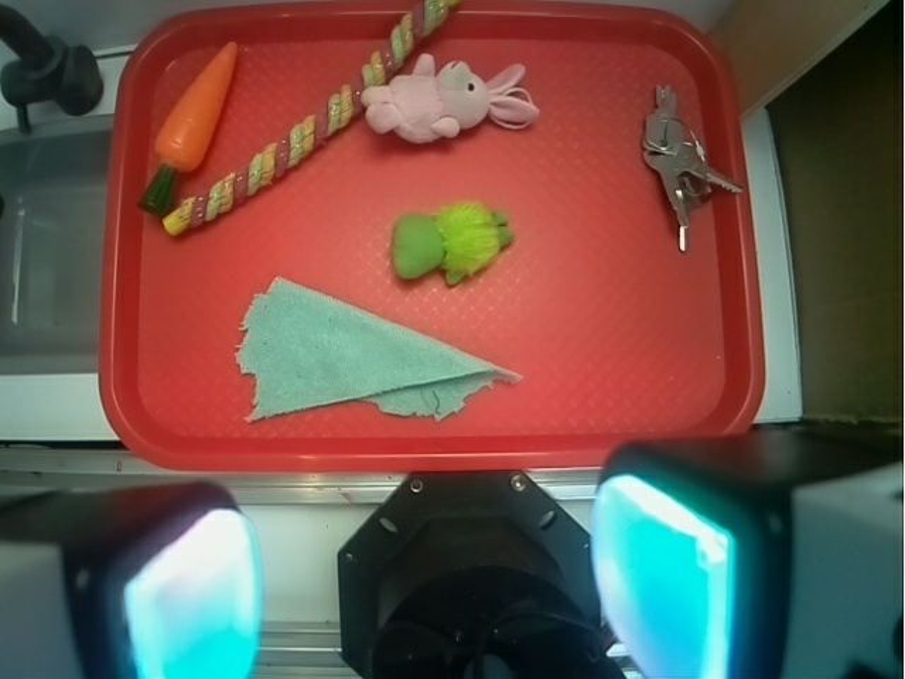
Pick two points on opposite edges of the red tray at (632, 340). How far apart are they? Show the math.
Real span ≈ 41.0 cm
Edge pixels: (106, 235), (751, 235)
Span in pixels = 751 - 106 = 645 px
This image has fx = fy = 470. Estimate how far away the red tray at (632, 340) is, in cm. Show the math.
Depth = focal length · real span / span in pixels = 470 · 41.0 / 645 = 29.9 cm
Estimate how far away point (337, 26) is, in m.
0.30
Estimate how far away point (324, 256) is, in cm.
29.8
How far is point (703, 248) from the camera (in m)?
0.30
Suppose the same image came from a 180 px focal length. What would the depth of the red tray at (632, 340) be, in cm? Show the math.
Depth = focal length · real span / span in pixels = 180 · 41.0 / 645 = 11.4 cm
